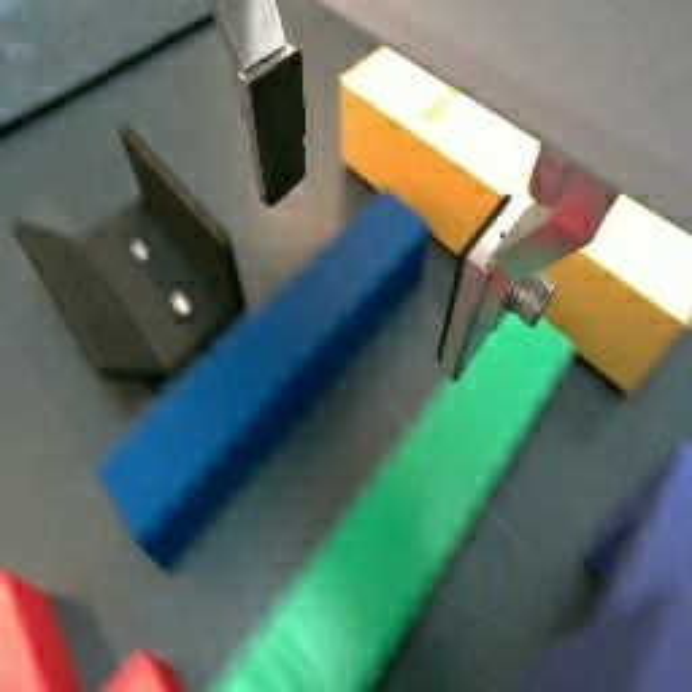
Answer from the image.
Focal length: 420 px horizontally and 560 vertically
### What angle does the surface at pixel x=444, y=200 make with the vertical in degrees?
1

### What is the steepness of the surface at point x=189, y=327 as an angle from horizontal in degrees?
2

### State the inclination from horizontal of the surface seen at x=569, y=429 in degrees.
0

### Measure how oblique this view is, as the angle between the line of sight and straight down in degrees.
35

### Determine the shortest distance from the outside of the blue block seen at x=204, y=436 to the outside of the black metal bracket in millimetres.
29

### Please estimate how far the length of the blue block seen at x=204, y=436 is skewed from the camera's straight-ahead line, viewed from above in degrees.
45

